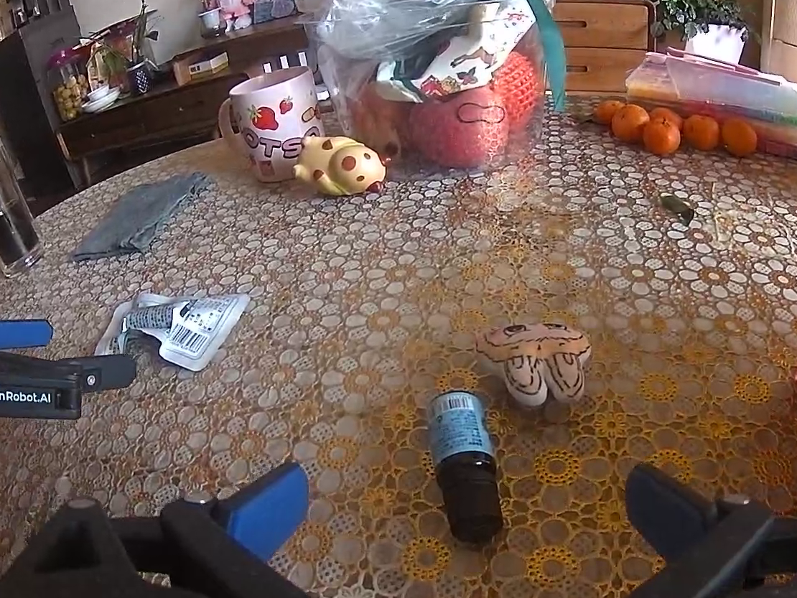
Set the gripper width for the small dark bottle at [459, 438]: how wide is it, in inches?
roughly 1 inch
